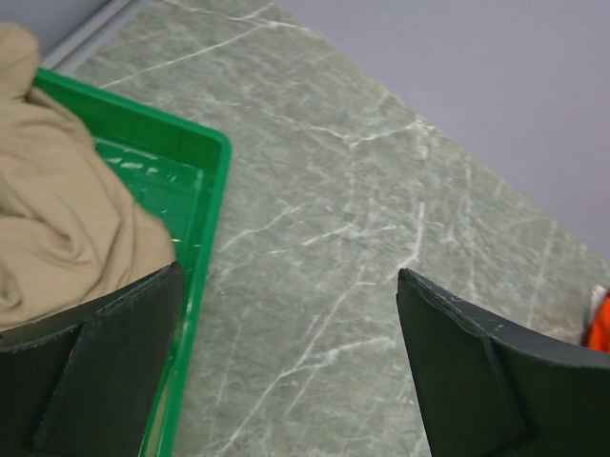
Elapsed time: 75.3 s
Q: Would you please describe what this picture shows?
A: A gripper's two dark fingers are held over a grey marble-patterned surface, with a crumpled tan cloth in a green tray on the left and part of a red-orange object at the right edge.
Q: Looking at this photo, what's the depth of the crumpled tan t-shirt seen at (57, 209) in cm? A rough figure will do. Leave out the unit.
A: 30
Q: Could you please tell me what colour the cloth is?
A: The cloth is tan.
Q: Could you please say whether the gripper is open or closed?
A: It is open.
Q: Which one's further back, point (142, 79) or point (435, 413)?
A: point (142, 79)
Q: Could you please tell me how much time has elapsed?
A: 75.3 s
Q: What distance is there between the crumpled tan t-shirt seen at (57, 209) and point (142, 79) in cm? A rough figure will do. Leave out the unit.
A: 20
